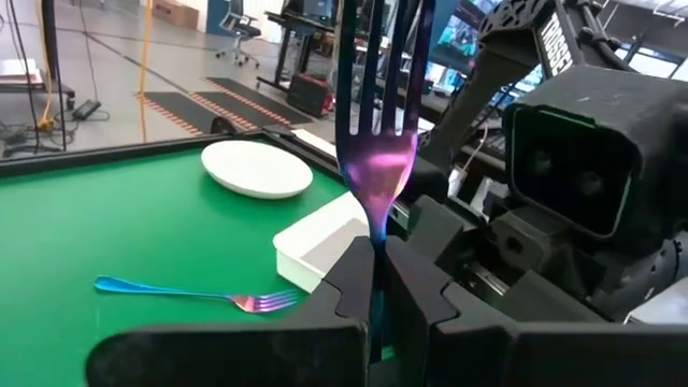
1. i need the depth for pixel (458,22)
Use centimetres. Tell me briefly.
Pixel (458,22) sits about 134.2 centimetres away.
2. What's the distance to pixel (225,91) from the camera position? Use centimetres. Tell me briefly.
Depth: 459.3 centimetres.
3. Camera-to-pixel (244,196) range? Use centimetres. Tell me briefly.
Estimated at 59.3 centimetres.
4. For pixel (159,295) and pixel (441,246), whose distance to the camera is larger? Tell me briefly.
Probably pixel (159,295).
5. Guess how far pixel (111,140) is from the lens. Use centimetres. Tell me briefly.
Close to 260.6 centimetres.
